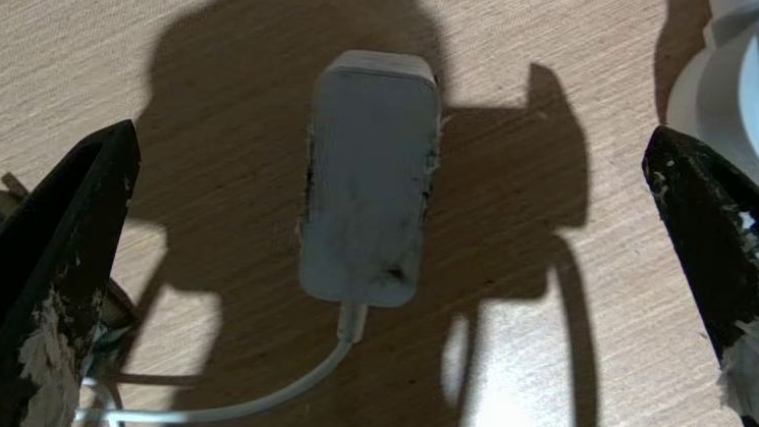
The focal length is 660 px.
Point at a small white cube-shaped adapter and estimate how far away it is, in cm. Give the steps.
Position in the image: (375, 125)
Edges: (310, 173), (430, 184)
Span in pixels = sqrt((430 - 310)^2 + (184 - 173)^2) = 121 px
Physical span: about 2.7 cm
Depth = focal length * physical span / span in pixels = 660 * 2.7 / 121 = 14.7 cm
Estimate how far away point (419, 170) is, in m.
0.145
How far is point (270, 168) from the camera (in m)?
0.198
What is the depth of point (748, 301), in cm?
8.7
